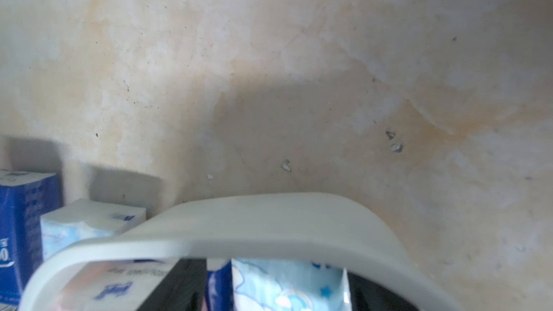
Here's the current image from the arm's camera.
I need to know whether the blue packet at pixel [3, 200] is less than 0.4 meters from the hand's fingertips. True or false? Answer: true
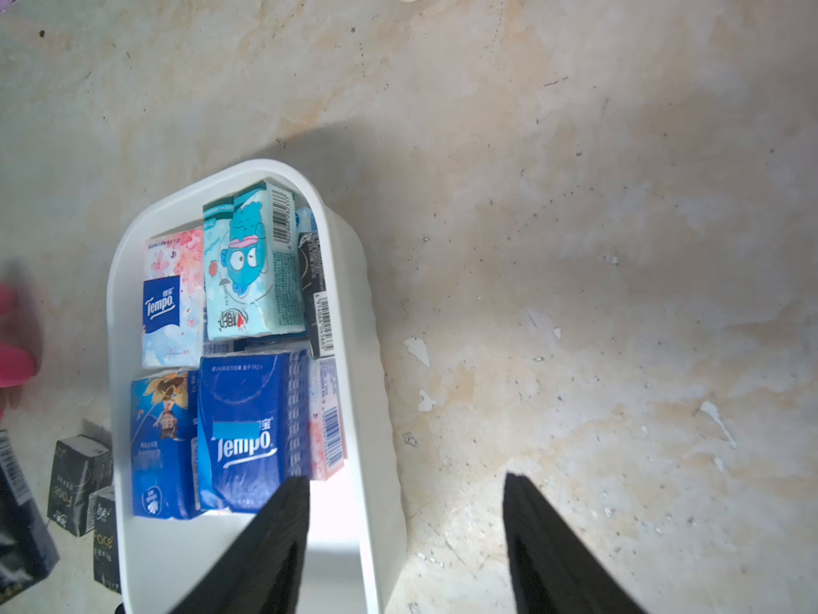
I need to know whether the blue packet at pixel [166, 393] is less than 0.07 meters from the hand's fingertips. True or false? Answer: false
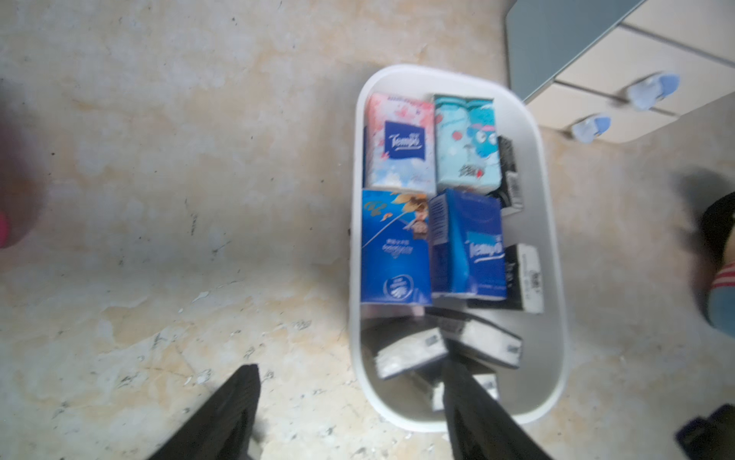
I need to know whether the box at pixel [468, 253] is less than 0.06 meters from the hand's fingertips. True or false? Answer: false
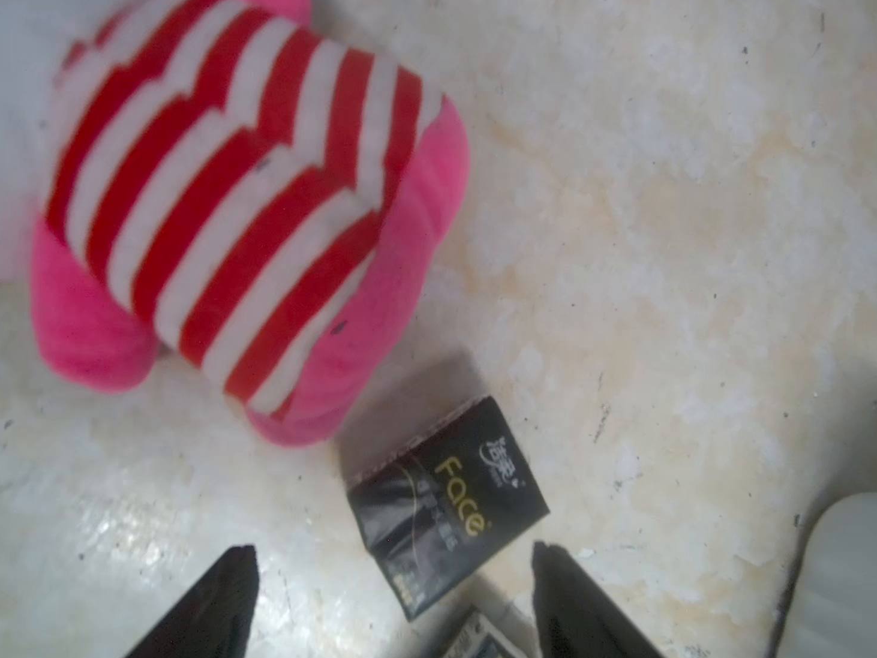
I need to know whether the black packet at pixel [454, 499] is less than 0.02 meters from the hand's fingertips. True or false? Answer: false
